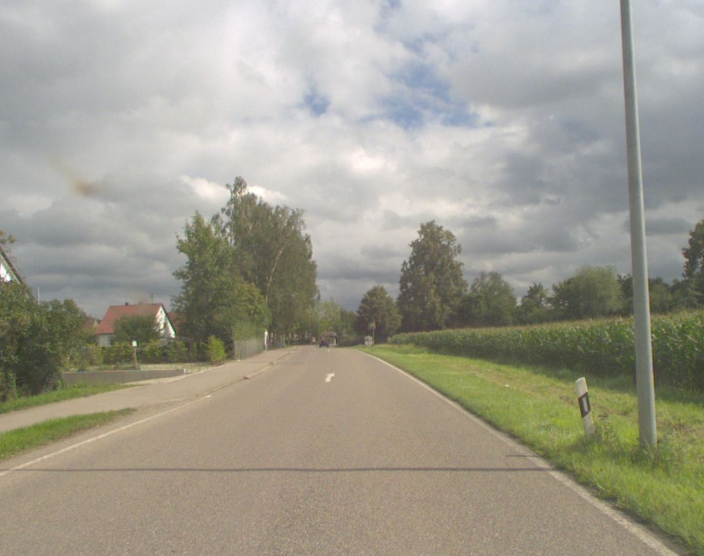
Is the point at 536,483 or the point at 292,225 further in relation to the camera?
the point at 292,225

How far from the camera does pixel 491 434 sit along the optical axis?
9466mm

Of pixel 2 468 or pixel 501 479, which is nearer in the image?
pixel 501 479

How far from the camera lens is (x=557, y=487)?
603cm

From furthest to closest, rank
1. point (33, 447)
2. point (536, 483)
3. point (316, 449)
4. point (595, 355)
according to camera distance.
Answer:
point (595, 355), point (33, 447), point (316, 449), point (536, 483)

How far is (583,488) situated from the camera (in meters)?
6.05

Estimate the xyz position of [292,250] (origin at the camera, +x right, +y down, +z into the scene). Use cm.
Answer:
(-668, -289, 7022)

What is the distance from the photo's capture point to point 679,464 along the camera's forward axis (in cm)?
652

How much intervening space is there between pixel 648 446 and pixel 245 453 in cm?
509

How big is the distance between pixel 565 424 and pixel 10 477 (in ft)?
25.7

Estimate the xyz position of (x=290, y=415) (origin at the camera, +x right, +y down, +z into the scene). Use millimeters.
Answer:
(-1249, 2737, 12395)

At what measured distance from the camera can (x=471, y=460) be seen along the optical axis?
7.50m

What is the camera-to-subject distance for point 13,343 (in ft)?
66.5

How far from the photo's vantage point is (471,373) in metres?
23.7

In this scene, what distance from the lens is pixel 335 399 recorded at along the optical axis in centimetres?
1574

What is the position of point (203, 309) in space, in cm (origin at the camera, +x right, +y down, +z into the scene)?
(-984, 215, 4153)

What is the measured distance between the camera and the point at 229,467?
7.38 meters

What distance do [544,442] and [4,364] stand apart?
18.7 meters

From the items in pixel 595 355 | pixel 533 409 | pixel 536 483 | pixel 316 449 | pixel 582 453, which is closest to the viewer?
pixel 536 483

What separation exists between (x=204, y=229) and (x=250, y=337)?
887 cm

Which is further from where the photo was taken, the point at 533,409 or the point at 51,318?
the point at 51,318

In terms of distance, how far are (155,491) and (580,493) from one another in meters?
4.20

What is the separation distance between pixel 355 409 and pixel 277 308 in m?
54.5
